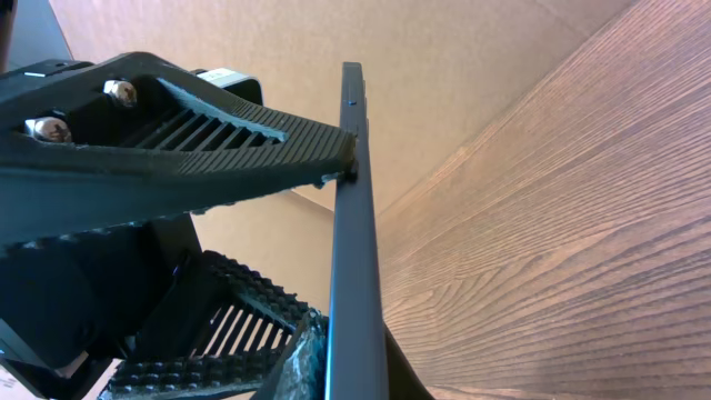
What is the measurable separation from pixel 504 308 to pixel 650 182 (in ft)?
0.545

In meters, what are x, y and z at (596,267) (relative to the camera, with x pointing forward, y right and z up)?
(0.283, 0.193, -0.054)

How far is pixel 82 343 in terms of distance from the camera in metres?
0.108

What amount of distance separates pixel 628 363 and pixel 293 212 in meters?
0.867

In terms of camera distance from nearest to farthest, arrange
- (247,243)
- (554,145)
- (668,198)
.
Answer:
(668,198) → (554,145) → (247,243)

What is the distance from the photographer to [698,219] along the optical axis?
22.9 centimetres

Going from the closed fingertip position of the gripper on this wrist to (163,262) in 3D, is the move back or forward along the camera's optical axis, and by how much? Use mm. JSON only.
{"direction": "forward", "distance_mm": 44}

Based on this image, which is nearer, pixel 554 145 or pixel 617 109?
pixel 617 109

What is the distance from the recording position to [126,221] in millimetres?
71

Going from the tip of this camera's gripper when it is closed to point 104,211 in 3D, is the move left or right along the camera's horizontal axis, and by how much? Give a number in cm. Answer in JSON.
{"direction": "left", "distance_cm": 4.7}

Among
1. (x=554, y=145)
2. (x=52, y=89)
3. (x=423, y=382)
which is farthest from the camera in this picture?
(x=423, y=382)

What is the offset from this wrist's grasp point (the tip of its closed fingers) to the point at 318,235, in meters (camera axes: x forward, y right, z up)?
(0.923, -0.095, -0.068)

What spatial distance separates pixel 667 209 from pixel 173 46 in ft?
2.331

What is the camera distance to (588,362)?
25.6 centimetres

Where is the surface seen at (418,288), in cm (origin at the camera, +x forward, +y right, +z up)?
(54.5, 10.0, -13.6)

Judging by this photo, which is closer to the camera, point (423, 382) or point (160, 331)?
point (160, 331)

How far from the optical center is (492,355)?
345 millimetres

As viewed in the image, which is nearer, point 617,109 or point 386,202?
point 617,109

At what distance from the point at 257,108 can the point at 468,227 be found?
1.434 ft

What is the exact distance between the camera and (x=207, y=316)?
139 mm

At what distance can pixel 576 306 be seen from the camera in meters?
0.284

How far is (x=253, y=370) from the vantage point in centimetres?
11.9

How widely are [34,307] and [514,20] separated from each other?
49.5cm

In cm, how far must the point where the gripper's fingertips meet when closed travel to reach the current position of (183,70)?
8.5

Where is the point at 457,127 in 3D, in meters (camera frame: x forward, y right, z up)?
(0.582, 0.170, 0.115)

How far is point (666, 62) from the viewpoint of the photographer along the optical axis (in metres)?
0.302

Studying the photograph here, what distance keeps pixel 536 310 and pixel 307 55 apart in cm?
46.4
